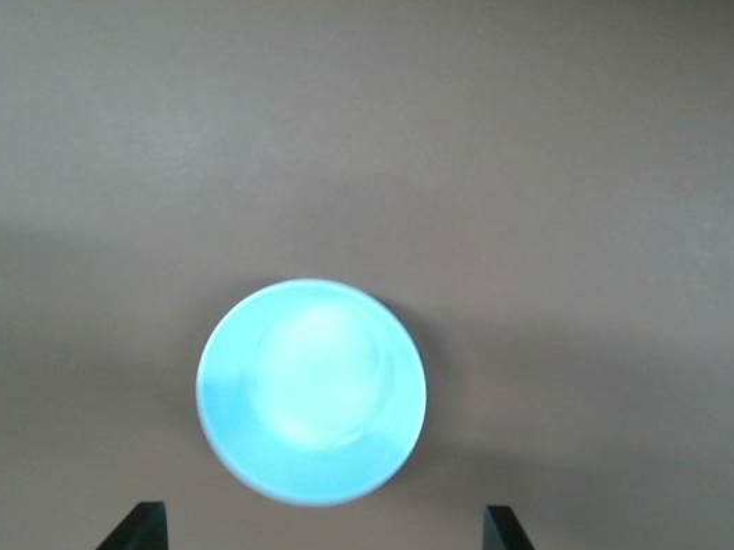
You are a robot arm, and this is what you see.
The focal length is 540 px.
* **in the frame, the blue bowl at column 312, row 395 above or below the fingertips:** Above.
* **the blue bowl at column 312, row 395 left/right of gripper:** Left.
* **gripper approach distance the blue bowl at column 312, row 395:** 16 cm.
